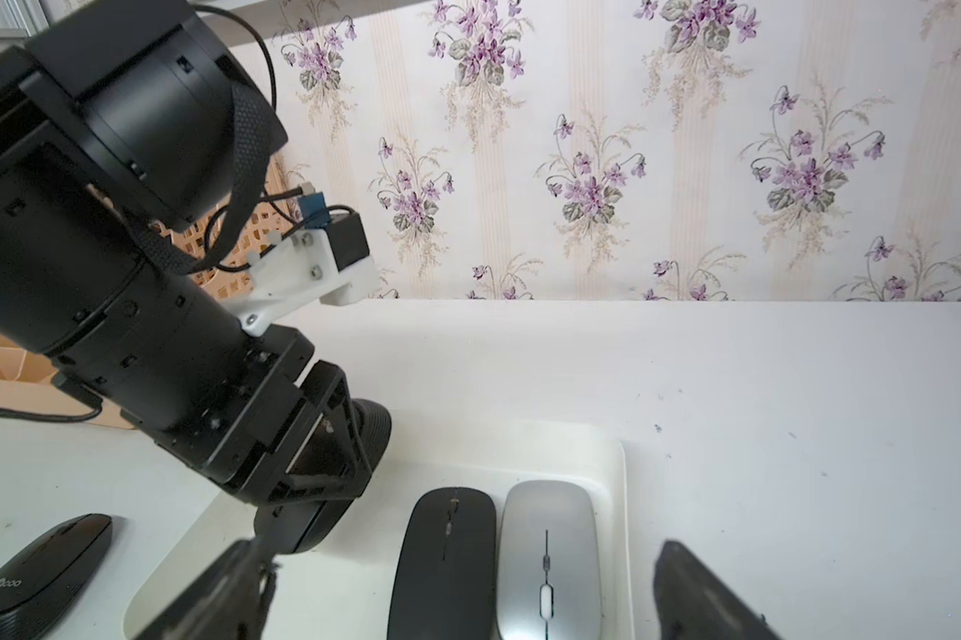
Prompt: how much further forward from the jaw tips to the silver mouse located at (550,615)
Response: ~8.9 cm

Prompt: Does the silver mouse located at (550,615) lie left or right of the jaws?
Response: right

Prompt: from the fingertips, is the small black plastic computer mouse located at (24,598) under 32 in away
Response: yes

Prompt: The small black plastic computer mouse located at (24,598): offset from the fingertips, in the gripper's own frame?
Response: 26.9 cm to the left, 20.1 cm down, 11.9 cm forward

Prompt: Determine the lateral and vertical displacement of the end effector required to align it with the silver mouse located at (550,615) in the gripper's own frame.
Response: 5.4 cm to the right, 16.2 cm down

